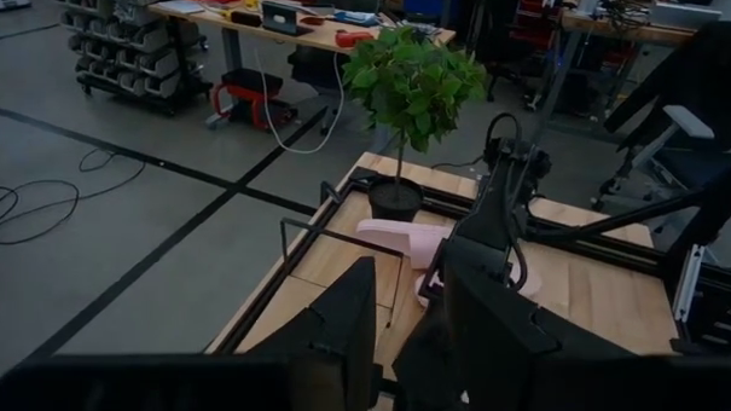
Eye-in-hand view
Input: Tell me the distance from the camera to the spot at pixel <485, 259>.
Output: approximately 0.40 m
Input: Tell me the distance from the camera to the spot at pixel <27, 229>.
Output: approximately 1.97 m
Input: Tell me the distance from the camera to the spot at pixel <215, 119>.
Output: approximately 3.04 m
